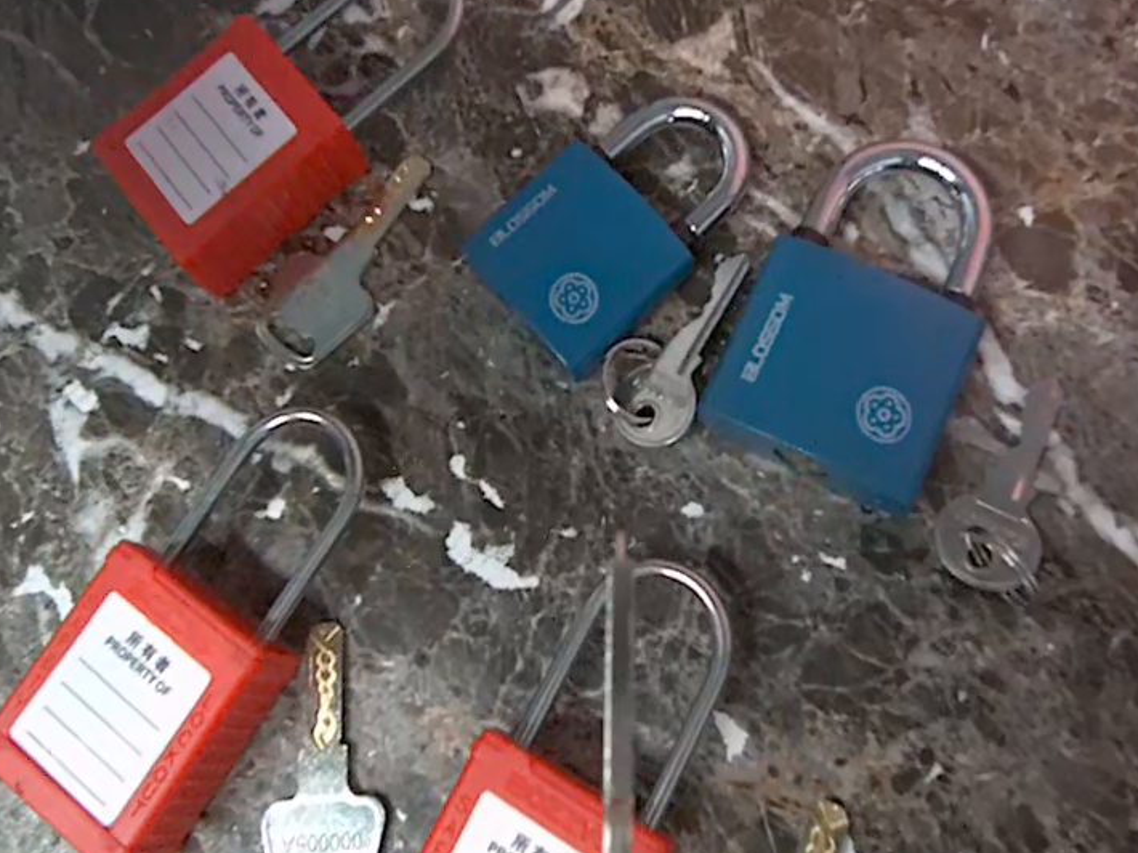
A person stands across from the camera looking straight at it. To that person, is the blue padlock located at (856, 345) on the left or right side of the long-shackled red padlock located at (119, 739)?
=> left
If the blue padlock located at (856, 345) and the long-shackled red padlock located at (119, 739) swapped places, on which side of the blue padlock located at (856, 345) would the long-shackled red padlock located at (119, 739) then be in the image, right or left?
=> right
